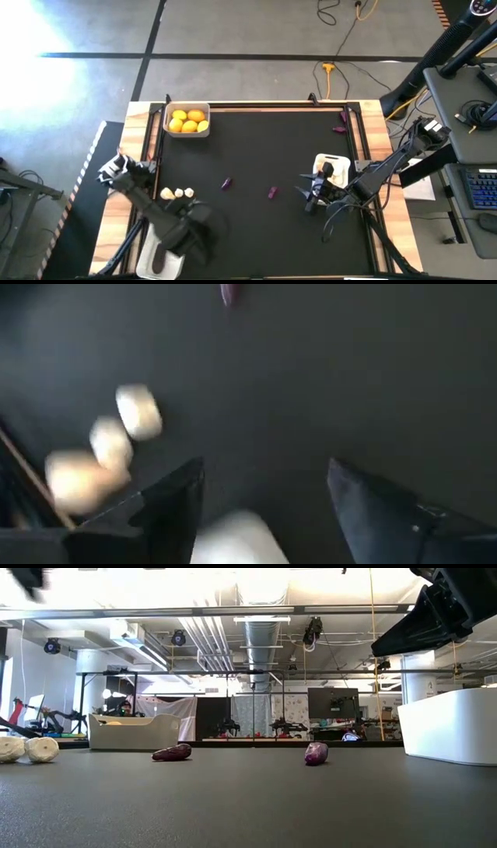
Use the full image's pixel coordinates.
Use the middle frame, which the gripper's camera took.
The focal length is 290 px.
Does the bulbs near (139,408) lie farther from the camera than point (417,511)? yes
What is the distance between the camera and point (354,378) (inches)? 9.8 in
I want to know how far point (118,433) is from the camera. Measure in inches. 11.0 in
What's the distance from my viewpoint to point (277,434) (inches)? 10.3 in
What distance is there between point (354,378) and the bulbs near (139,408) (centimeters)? 19.5 cm
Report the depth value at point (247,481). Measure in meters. 0.267 m
